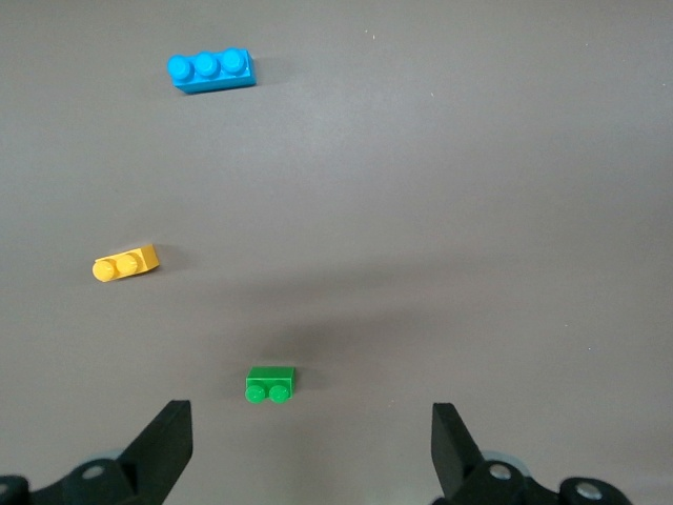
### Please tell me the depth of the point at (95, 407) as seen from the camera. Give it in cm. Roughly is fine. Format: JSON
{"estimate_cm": 60}

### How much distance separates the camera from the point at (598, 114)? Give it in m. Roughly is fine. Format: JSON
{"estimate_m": 0.54}

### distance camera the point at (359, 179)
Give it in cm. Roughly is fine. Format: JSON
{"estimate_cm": 55}

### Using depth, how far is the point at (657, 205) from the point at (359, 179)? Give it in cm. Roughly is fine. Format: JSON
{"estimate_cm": 42}

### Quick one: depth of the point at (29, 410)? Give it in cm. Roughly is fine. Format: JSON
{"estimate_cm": 60}

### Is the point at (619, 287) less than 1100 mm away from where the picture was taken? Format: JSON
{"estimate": true}

